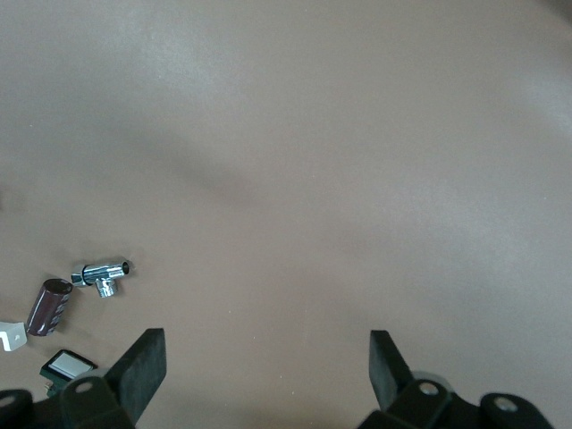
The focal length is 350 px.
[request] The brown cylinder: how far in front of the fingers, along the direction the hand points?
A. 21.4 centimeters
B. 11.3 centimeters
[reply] A
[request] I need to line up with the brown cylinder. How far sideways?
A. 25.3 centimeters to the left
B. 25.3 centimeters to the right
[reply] A
